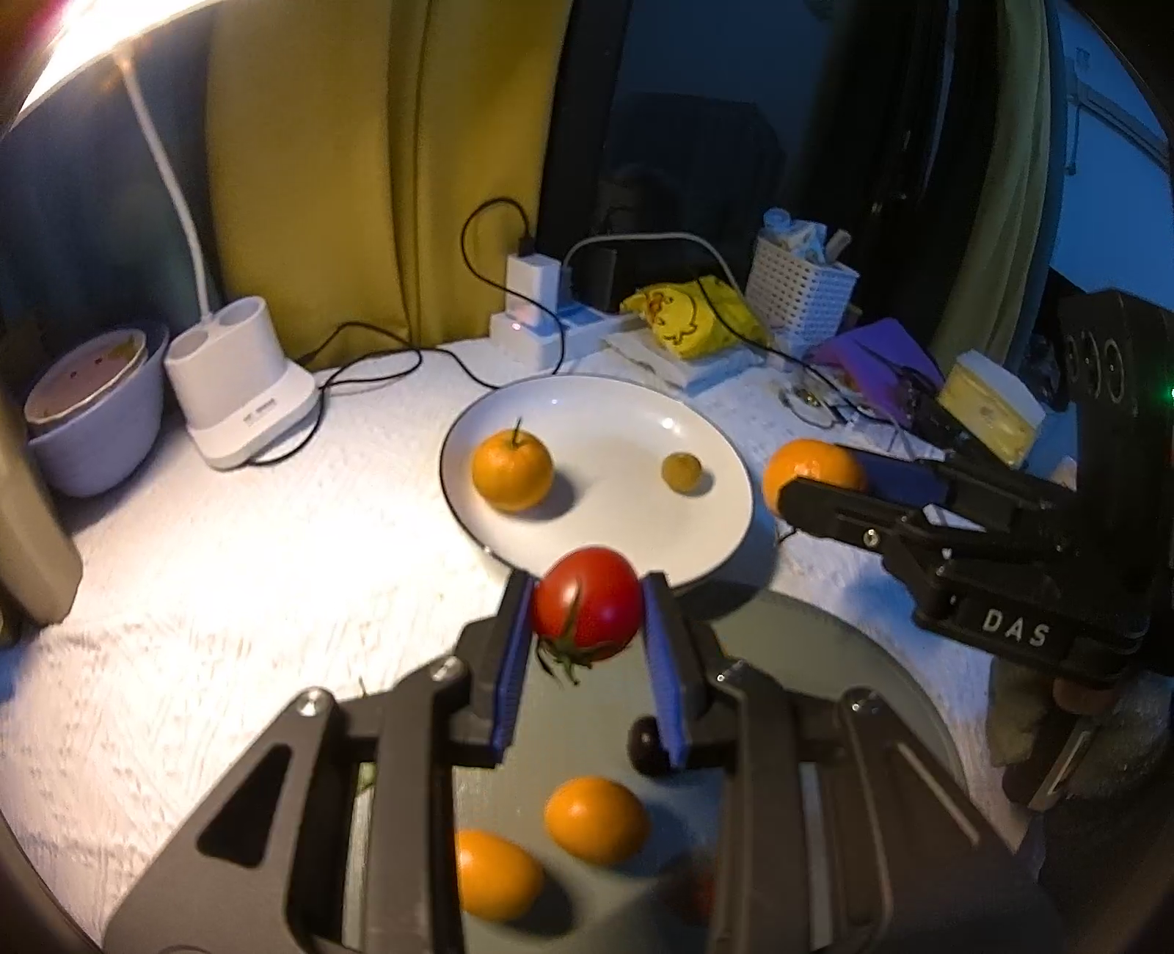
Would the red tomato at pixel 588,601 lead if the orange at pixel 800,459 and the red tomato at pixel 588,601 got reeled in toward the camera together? yes
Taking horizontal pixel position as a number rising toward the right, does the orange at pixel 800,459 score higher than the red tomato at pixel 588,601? yes
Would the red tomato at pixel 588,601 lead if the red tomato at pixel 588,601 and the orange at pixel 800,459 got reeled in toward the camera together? yes
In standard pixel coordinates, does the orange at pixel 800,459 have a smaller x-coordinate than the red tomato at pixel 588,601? no
